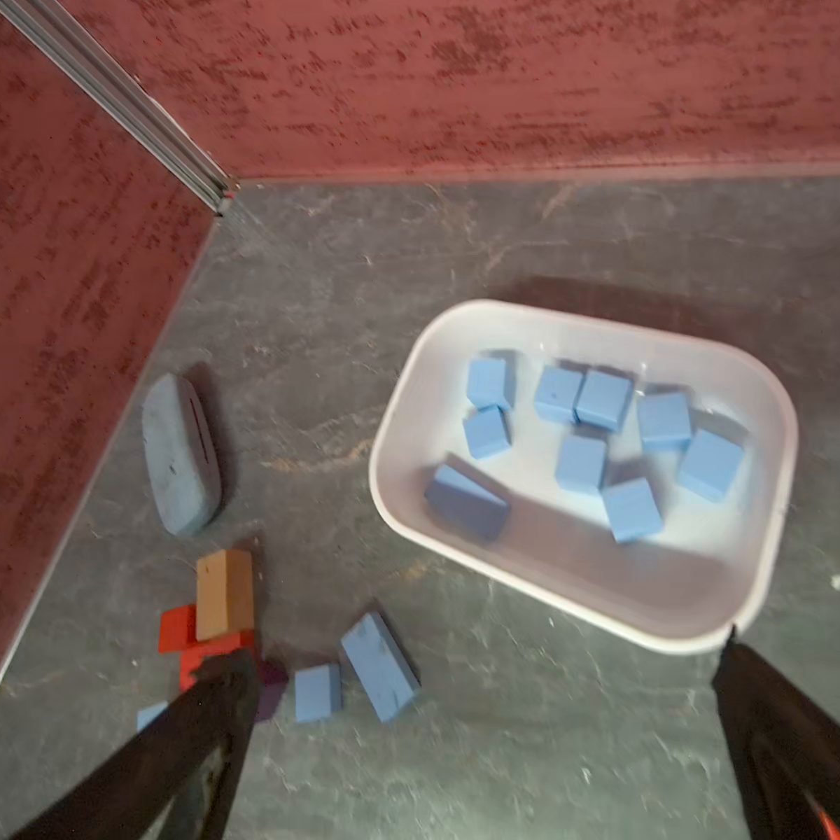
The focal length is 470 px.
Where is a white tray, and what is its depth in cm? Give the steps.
Pixel: (544, 592)
Edges: (391, 395), (783, 530)
Apparent size = sqrt((783 - 391)**2 + (530 - 395)**2) = 415 px
True size ~ 24.6 cm
Distance from the camera = focal length * true size / apparent size = 470 * 24.6 / 415 = 27.9 cm
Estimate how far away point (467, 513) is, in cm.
34.0
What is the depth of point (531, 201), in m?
0.44
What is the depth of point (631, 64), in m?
0.35
